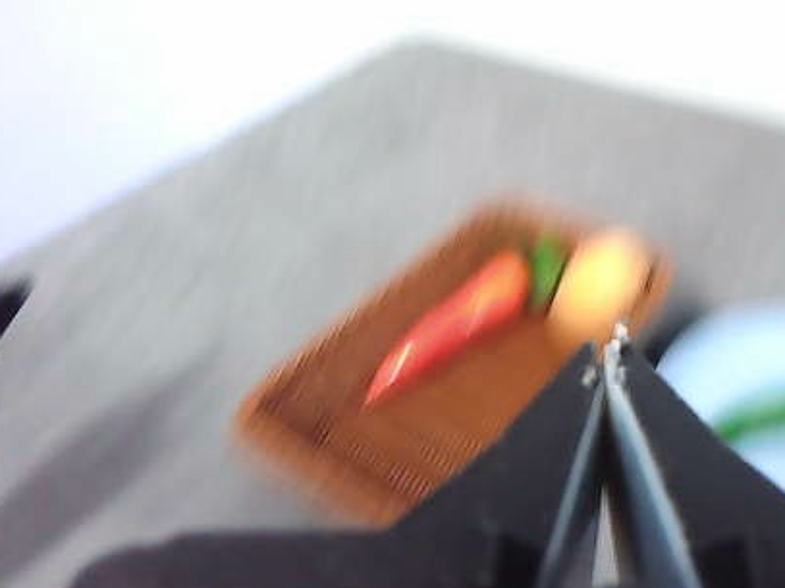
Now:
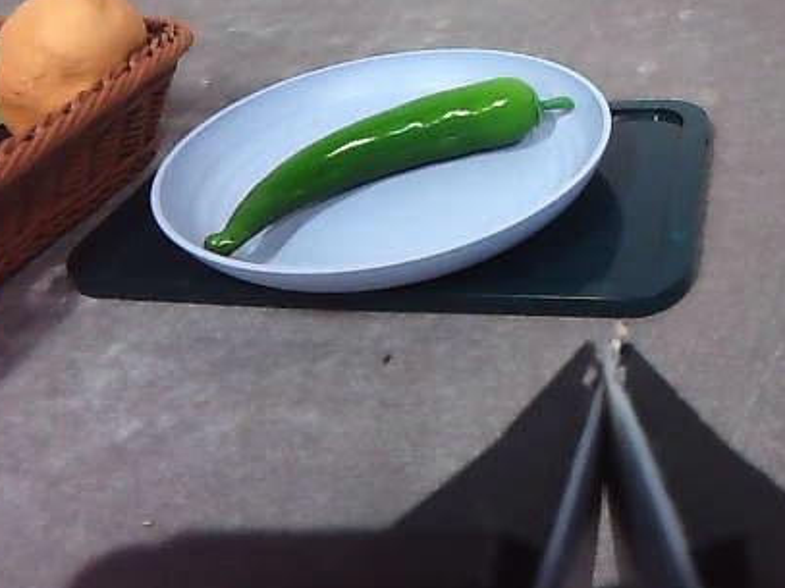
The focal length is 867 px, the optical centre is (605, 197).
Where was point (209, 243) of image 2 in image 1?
hidden
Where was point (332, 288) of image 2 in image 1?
hidden
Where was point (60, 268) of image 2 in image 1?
hidden
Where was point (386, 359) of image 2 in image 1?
hidden
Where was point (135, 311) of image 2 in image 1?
hidden
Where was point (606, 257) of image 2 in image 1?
out of view
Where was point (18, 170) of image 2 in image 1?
hidden
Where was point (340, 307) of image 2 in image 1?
hidden
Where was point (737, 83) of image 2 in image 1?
out of view
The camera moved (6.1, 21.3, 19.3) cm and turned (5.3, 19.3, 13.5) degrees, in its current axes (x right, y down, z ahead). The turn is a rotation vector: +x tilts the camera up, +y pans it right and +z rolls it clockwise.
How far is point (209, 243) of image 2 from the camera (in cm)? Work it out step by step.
In image 1: hidden, so can't triangulate
Estimated depth ≈ 33.6 cm
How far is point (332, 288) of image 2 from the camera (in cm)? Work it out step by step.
In image 1: hidden, so can't triangulate
Estimated depth ≈ 32.1 cm
